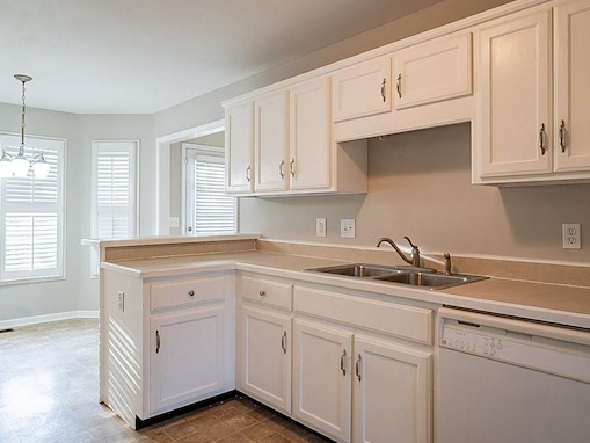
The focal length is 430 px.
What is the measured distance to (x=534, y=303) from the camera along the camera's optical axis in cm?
152

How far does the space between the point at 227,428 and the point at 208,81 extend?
2.98 metres

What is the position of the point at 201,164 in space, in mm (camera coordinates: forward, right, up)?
(5503, -1192, 735)

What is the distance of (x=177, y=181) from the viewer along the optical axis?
5.29 metres

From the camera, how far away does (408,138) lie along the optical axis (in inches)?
100

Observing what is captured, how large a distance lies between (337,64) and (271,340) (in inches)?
66.8

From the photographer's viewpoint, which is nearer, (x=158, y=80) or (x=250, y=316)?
(x=250, y=316)

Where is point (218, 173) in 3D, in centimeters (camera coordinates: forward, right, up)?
(571, -101, 64)

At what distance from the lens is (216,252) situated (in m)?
3.41

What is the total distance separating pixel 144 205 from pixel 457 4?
4.25 meters

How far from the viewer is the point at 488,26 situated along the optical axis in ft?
6.05

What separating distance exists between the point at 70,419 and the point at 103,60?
2652 mm

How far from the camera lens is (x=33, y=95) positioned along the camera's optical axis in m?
4.59

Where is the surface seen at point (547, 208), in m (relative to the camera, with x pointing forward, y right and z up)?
(1.97, 1.20, 0.06)

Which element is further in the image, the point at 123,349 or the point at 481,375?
the point at 123,349

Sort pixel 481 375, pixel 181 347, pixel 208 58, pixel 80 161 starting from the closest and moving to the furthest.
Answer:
pixel 481 375
pixel 181 347
pixel 208 58
pixel 80 161

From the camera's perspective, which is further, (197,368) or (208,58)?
(208,58)

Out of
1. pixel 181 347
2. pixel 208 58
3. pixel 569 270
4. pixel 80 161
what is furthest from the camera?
pixel 80 161

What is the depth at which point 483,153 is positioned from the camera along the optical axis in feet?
6.11

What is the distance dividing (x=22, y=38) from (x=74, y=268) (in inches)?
121

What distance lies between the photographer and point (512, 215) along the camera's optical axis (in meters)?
2.09

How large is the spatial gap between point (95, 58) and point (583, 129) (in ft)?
11.3

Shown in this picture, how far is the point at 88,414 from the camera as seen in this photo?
275cm
